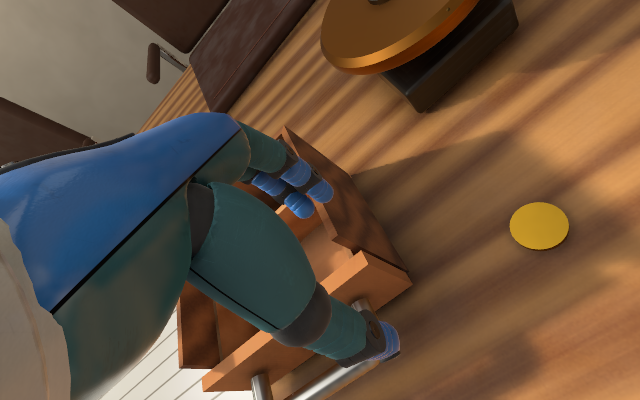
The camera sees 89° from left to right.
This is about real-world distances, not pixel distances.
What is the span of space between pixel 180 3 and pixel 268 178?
5.882 feet

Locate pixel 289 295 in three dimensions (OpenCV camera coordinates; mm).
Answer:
(-9, 27, 92)

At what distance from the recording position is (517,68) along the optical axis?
0.30m

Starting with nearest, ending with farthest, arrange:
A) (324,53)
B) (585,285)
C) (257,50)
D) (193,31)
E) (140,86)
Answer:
1. (585,285)
2. (324,53)
3. (257,50)
4. (193,31)
5. (140,86)

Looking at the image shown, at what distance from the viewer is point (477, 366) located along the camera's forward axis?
0.759 ft

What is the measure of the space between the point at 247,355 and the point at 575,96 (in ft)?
1.09

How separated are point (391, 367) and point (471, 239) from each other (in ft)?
0.41

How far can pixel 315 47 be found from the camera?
1.785ft

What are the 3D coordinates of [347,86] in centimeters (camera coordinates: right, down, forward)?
(3.8, -15.6, 44.9)

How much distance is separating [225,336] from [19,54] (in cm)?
296.5

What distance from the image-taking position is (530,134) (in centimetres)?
26.9

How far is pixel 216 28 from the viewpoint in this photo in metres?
0.84

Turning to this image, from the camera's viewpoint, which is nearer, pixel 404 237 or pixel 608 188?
pixel 608 188

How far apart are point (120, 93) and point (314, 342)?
309.1 centimetres

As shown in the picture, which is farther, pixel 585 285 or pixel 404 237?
pixel 404 237

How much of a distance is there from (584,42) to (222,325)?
0.41 meters

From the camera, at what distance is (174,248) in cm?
7.0

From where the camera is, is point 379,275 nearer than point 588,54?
Yes

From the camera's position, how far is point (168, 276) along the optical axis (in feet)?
0.22

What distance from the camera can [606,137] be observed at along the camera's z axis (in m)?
0.23

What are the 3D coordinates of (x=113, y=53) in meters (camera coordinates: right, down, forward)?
(-1.523, -1.080, 2.403)

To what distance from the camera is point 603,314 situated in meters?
0.20

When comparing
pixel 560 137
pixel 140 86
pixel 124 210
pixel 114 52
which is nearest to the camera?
pixel 124 210
